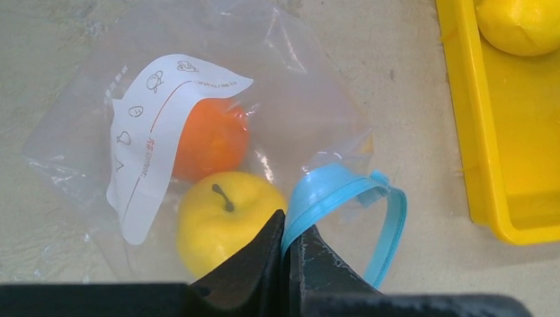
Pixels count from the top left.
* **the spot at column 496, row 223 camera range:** 27.0 cm
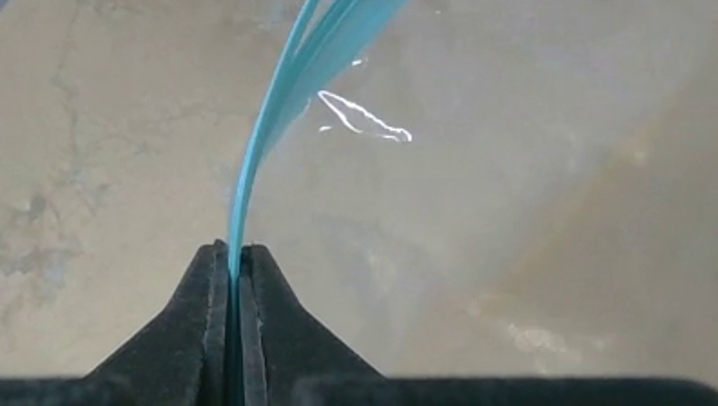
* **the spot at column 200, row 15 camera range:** 48.9 cm
